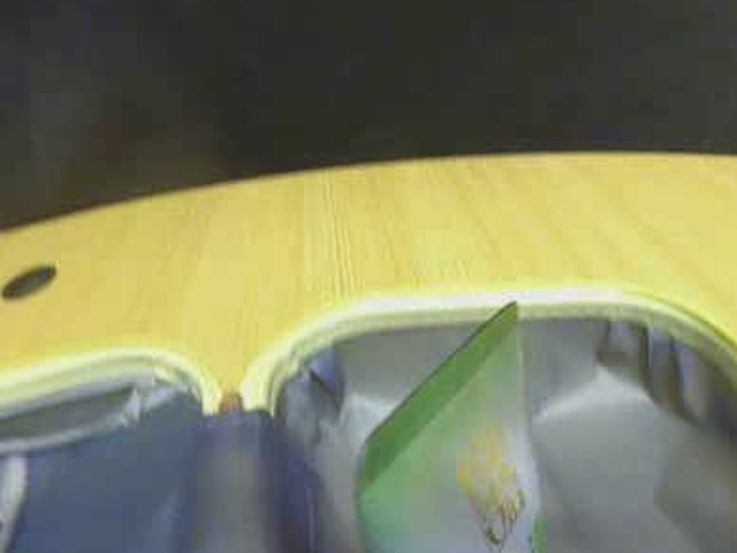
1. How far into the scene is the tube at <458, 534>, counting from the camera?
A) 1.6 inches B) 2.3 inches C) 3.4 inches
C)
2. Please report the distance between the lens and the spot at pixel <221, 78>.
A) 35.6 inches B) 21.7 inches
B)
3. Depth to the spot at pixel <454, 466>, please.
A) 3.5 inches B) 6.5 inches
A)
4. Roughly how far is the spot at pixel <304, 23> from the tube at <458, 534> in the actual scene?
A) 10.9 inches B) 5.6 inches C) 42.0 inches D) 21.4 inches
D)
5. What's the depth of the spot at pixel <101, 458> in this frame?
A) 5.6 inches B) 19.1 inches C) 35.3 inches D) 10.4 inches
D)
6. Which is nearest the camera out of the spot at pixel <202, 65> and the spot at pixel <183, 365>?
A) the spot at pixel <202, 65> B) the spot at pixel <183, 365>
B)
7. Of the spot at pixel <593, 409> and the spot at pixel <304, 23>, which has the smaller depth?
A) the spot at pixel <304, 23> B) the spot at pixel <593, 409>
B)
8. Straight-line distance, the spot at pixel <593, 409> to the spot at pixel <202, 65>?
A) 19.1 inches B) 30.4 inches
A)
